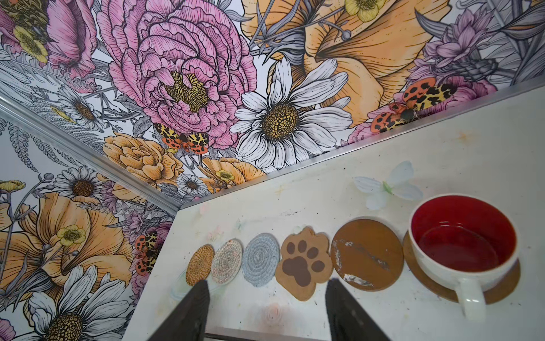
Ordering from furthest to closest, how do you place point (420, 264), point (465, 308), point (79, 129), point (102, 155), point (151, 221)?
point (151, 221) > point (102, 155) > point (79, 129) > point (420, 264) > point (465, 308)

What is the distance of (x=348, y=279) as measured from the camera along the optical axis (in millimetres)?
308

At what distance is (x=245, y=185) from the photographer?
2.137ft

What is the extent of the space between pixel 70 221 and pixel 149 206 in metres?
0.238

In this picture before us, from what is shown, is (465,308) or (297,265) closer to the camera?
(465,308)

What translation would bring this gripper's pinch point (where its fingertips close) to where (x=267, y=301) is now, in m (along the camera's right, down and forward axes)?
(0.003, 0.173, 0.284)

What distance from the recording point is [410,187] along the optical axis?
340mm

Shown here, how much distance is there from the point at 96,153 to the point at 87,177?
0.272 feet

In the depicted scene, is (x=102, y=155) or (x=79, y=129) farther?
(x=102, y=155)

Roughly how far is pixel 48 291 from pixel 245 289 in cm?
57.0

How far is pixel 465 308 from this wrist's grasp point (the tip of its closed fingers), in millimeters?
224

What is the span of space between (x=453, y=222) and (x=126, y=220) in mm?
910

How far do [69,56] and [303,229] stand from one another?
629 millimetres

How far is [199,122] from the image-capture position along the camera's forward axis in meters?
0.507

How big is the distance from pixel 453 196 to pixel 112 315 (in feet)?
2.991

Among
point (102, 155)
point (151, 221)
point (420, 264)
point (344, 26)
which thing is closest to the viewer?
point (420, 264)

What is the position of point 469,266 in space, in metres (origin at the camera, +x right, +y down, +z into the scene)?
(0.253, 0.100, 0.237)

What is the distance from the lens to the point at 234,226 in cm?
55.7

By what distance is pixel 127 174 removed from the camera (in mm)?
734

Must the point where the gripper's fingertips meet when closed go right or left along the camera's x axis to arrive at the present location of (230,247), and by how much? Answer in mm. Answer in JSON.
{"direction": "left", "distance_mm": 96}

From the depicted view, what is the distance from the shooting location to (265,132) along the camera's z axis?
50.5 centimetres

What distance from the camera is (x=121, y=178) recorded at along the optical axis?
0.722 m

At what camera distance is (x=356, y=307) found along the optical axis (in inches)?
2.88

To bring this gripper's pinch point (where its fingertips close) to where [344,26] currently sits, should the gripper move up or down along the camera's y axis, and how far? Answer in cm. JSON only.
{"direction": "up", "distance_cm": 28.9}

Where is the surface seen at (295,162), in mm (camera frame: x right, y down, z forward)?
(85, -50, 575)

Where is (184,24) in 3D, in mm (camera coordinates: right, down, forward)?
(-152, -267, 349)
